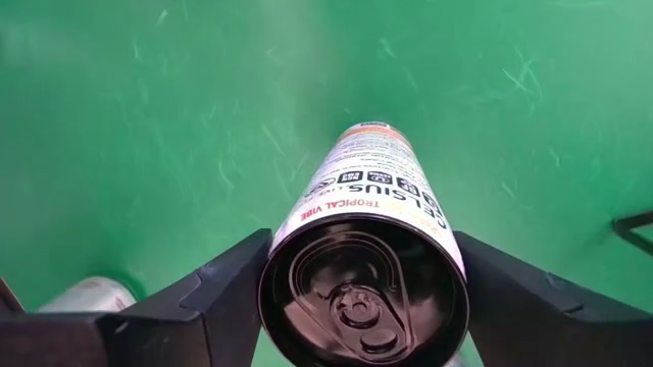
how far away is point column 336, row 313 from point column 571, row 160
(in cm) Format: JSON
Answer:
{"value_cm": 22.8}
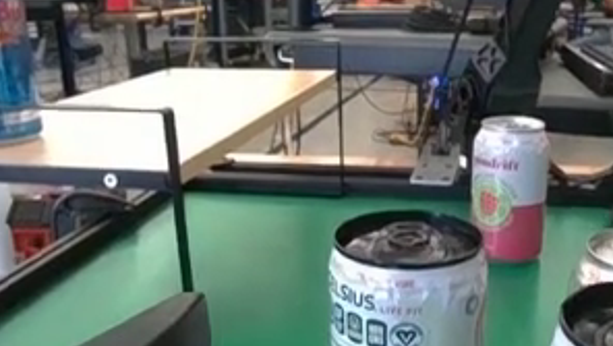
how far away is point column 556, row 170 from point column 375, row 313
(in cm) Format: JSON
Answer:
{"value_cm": 57.7}
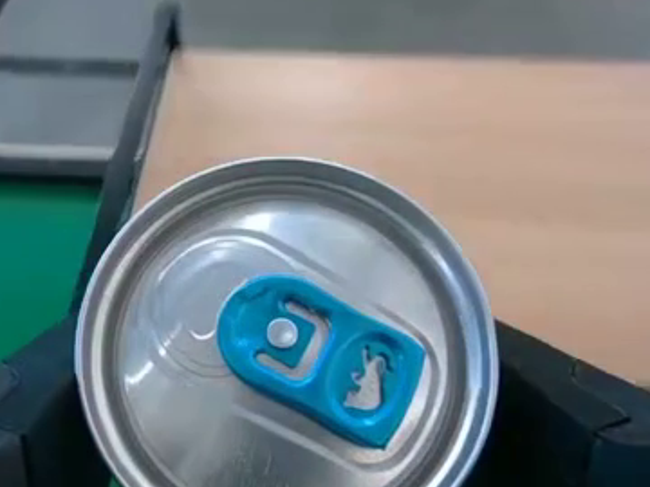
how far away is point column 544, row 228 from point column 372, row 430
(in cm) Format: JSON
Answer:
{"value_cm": 25.7}
